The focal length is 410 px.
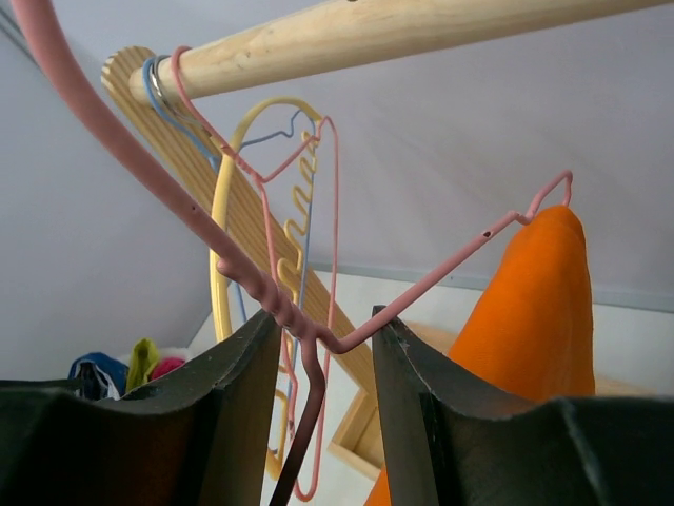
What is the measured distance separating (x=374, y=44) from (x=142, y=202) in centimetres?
90.7

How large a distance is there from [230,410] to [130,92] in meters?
0.303

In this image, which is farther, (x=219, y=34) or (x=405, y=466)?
(x=219, y=34)

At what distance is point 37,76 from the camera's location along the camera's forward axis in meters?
0.765

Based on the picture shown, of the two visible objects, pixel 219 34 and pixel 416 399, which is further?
pixel 219 34

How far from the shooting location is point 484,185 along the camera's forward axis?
570 millimetres

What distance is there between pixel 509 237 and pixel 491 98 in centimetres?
23.9

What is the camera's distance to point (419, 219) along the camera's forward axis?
0.689 meters

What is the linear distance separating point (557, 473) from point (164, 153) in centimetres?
35.2

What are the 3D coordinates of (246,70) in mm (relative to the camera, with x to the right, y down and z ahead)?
(-47, -97, 214)

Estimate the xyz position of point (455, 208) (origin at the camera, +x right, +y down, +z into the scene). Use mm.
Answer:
(181, -74, 631)

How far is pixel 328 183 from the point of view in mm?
721

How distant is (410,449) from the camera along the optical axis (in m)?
0.083

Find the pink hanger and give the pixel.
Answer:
(438, 274)

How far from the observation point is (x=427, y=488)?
69 mm

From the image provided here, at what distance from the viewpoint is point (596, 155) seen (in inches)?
18.27

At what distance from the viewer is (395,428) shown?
3.95 inches

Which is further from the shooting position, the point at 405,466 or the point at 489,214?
the point at 489,214
